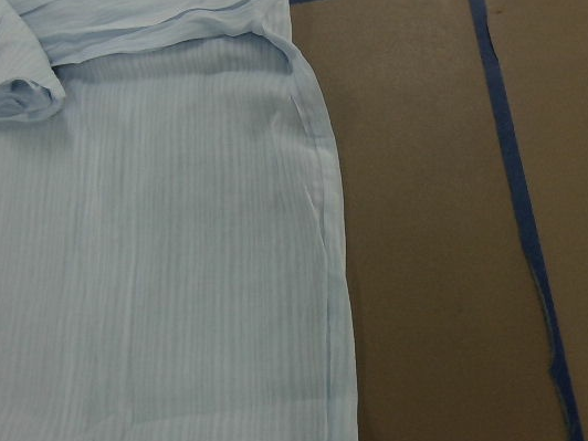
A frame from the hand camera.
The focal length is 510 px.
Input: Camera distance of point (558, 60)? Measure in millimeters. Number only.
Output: 312
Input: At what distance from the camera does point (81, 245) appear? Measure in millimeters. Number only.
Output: 317
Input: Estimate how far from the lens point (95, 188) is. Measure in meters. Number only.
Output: 0.327
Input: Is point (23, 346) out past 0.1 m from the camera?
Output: Yep.
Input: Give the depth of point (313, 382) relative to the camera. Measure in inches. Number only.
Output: 10.8
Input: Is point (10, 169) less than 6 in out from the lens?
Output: Nope.
